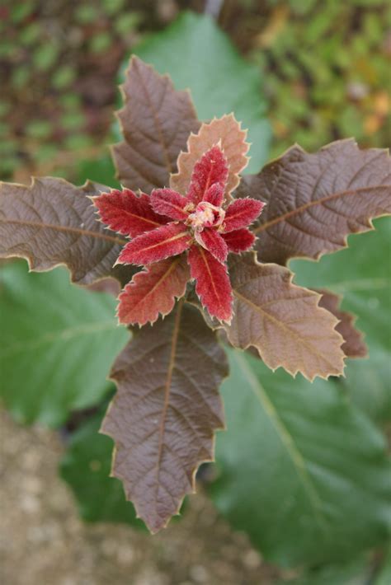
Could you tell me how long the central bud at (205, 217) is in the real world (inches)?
approx. 0.7 in
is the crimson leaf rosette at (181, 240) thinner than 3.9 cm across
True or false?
false
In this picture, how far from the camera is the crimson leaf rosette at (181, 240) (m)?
approx. 0.448 m
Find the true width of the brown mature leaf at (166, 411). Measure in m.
approx. 0.057 m
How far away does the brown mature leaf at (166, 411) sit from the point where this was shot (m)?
approx. 0.487 m
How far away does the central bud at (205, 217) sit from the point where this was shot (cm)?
approx. 43.8 cm
